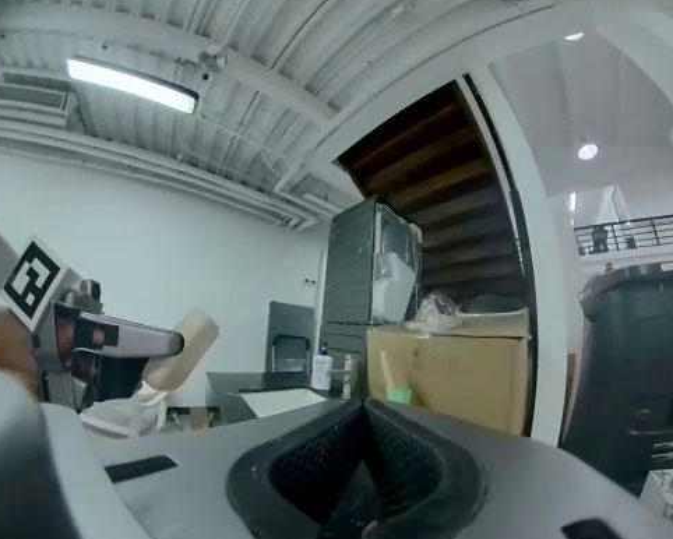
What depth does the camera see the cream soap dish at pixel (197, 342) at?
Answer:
0.21 m.
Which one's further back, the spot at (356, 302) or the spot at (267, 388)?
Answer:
The spot at (356, 302).
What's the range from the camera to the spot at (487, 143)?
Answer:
1.29 m.
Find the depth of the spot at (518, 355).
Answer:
0.37 m.
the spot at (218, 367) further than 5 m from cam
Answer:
No.
